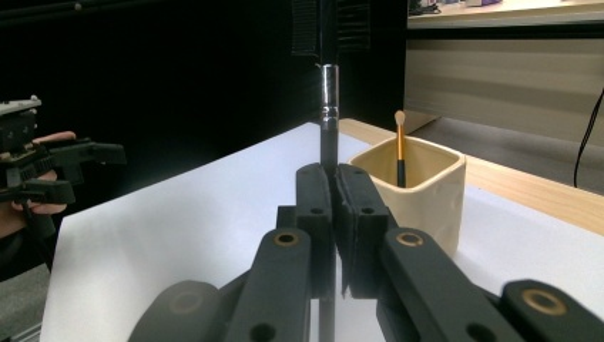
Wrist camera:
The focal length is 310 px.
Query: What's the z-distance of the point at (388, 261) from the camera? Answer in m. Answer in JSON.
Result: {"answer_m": 0.07}
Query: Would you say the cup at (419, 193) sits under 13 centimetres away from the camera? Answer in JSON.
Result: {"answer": false}
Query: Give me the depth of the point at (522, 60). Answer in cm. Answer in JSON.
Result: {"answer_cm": 124}
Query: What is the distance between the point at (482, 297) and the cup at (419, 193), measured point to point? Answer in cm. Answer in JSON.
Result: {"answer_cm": 19}
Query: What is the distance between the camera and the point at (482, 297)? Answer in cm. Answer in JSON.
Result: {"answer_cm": 5}
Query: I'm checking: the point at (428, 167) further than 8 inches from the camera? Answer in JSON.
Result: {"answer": true}
